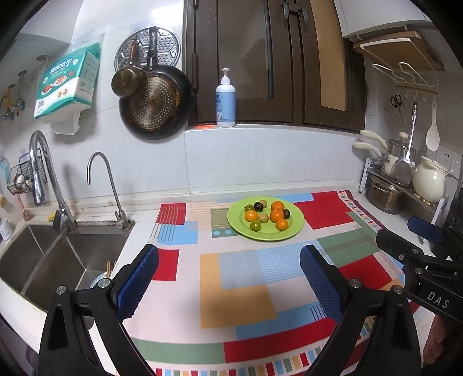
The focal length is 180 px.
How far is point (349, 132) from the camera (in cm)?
59.8
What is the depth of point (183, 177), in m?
0.547
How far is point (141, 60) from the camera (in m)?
0.347
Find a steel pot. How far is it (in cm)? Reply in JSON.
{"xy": [378, 199], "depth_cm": 50.9}
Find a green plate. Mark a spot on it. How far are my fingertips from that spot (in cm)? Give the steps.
Where the fingertips would meet: pixel (229, 242), depth ≈ 13.1 cm
Green plate: pixel (269, 232), depth ≈ 43.7 cm
Forward = object depth − fingertip depth = 43.7 − 13.1 = 30.6 cm
Right of the fingertips ≈ 10.2 cm
Down from the fingertips ≈ 5.9 cm
Straight-line distance = √(forward² + right² + down²) = √(30.6² + 10.2² + 5.9²) = 32.8 cm
